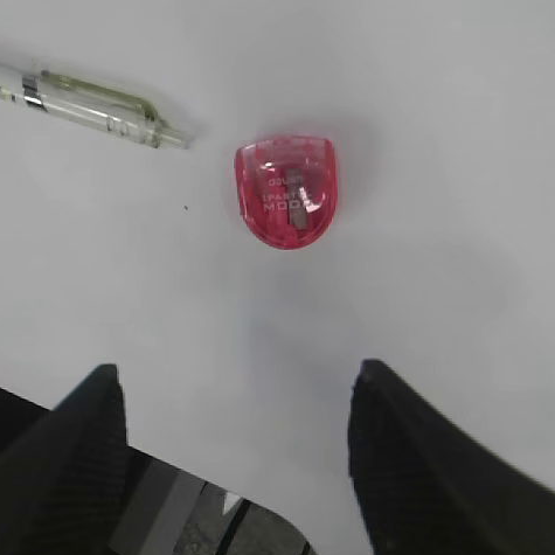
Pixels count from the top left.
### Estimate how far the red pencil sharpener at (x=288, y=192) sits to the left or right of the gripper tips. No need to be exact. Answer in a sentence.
Centering the tool tip on the red pencil sharpener at (x=288, y=192) calls for a sideways translation of 0.02 metres to the right.

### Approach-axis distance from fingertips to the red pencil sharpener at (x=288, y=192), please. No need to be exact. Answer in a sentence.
Along the tool axis, the red pencil sharpener at (x=288, y=192) sits beyond the tool tip by 0.10 metres.

